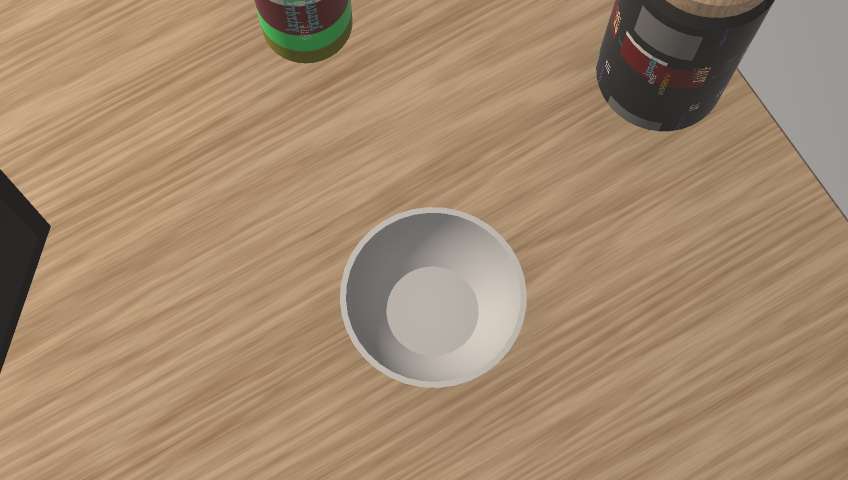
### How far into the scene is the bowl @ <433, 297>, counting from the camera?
around 64.6 cm

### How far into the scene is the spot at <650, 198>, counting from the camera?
around 66.8 cm

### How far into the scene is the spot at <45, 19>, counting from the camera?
around 69.7 cm

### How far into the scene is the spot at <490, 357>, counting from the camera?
around 61.5 cm

